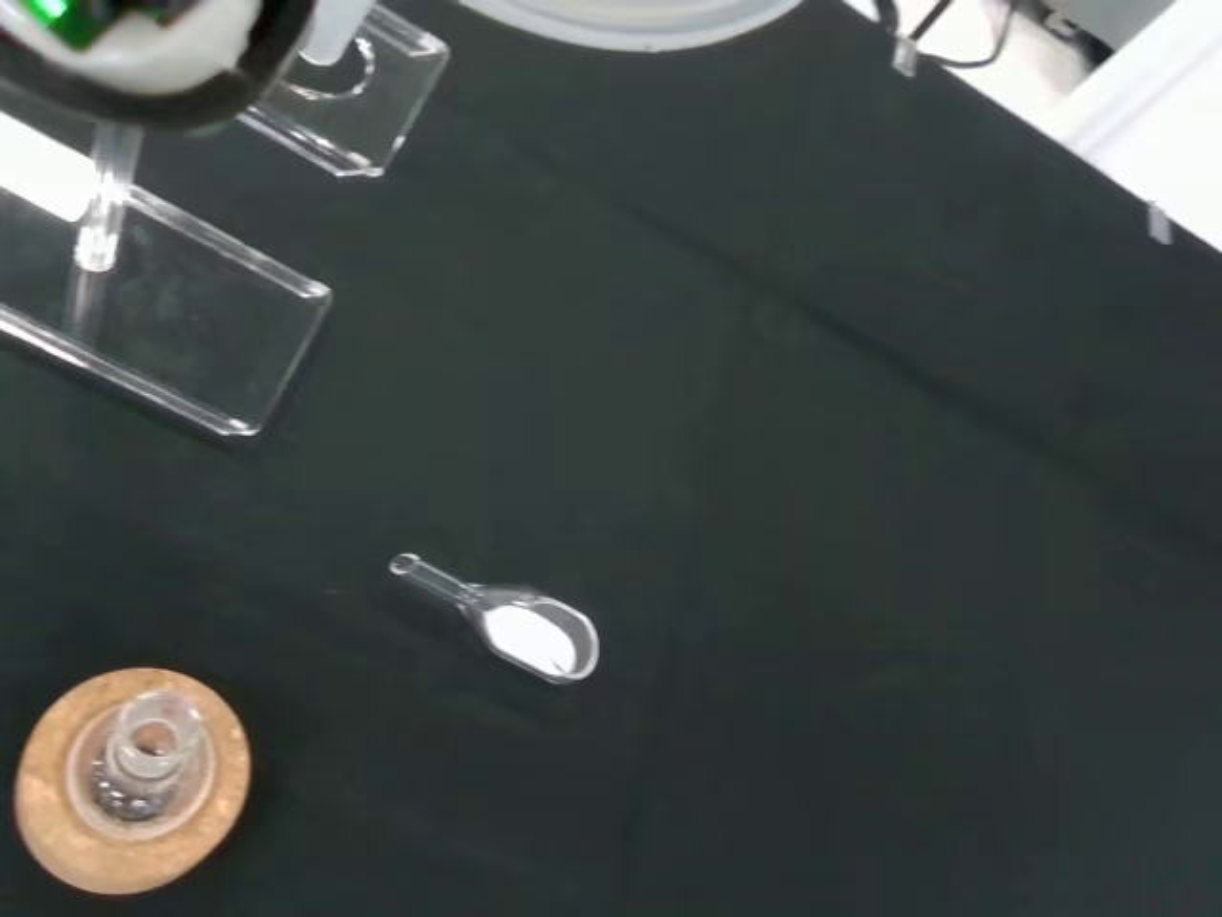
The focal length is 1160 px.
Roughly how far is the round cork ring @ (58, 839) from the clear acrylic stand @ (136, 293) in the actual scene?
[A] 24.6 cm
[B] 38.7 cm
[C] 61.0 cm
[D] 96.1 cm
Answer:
A
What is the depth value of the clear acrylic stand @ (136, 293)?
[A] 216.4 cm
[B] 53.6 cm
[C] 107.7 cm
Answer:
B
